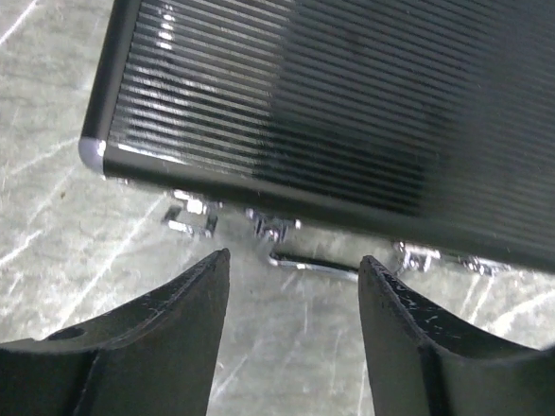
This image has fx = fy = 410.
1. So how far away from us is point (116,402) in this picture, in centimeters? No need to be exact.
Roughly 6 cm
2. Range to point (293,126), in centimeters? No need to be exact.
Roughly 21 cm
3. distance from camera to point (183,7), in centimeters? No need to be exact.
Roughly 20 cm
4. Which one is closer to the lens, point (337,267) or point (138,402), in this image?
Point (138,402)
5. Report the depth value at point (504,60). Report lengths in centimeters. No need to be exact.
Roughly 23 cm
